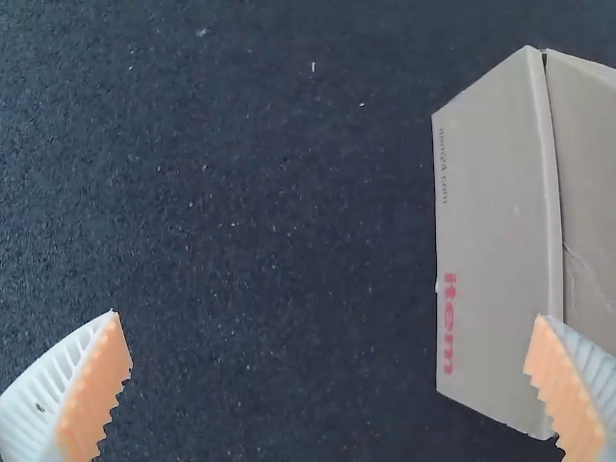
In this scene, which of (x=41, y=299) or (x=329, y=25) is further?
(x=329, y=25)

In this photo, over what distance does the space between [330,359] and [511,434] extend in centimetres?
10.3

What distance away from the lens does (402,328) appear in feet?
0.743

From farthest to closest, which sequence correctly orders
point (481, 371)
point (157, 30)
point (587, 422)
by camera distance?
point (157, 30) → point (481, 371) → point (587, 422)

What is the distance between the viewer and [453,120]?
0.647 feet

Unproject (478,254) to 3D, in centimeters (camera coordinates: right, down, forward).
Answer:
(5.3, 0.5, 18.5)

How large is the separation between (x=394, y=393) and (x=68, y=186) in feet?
0.550

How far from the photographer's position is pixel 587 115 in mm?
140

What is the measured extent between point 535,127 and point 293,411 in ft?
0.485

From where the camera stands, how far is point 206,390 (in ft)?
0.679

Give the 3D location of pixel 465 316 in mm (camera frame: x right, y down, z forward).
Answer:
(51, 29, 198)

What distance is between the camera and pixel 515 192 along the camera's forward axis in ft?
0.517

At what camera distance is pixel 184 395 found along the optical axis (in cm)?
20.5

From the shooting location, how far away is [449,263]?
21.1cm

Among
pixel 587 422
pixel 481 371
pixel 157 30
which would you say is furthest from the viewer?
pixel 157 30

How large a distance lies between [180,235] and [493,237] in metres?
0.122

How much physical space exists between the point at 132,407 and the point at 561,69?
207mm

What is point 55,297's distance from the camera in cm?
19.6

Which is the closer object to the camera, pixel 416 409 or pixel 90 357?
pixel 90 357

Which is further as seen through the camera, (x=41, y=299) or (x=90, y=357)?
(x=41, y=299)

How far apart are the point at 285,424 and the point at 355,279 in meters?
0.069

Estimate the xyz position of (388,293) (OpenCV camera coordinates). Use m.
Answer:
(0.024, 0.022, 0.226)

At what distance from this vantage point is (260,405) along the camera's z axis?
21.1cm
